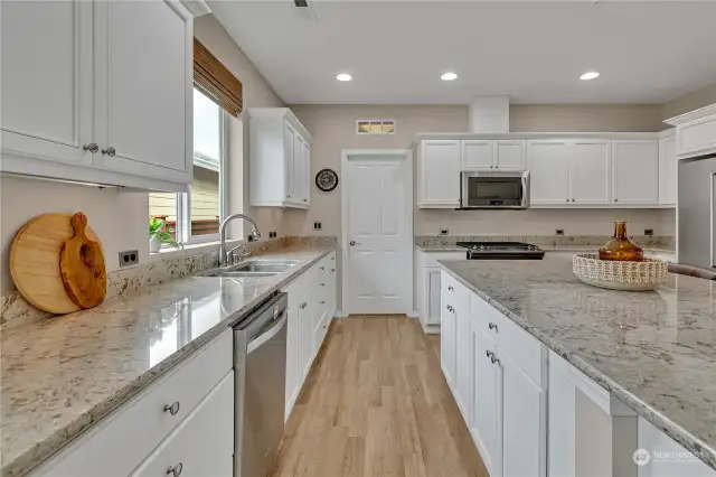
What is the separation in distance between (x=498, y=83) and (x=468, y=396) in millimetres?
3290

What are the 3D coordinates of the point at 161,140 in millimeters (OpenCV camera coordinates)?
(-759, -378, 1505)

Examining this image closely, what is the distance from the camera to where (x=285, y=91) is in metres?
4.34

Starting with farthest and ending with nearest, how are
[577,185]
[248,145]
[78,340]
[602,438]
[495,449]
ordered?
[577,185]
[248,145]
[495,449]
[78,340]
[602,438]

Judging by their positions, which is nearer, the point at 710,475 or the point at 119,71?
the point at 710,475

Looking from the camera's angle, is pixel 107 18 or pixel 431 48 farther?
pixel 431 48

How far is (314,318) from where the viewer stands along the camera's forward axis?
10.3ft

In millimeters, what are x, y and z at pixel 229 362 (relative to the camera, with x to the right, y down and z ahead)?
(-449, 433, 1364)

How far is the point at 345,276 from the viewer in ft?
16.2

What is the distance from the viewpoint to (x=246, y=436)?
1.48 m

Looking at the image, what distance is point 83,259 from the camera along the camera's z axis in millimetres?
1390

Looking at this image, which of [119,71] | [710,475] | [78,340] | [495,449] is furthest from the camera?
[495,449]

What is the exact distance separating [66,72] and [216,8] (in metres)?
1.91

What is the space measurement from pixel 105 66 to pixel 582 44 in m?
3.43

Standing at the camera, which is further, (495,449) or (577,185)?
(577,185)

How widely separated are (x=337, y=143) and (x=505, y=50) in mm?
2221

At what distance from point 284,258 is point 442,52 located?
2.19 meters

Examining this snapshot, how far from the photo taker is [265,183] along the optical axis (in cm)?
347

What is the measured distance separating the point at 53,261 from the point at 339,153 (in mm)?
3856

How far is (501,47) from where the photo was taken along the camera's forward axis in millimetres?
3238

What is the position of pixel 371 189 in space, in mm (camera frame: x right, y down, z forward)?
(177, -617, 4941)

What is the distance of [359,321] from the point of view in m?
4.68

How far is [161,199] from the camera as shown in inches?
90.7
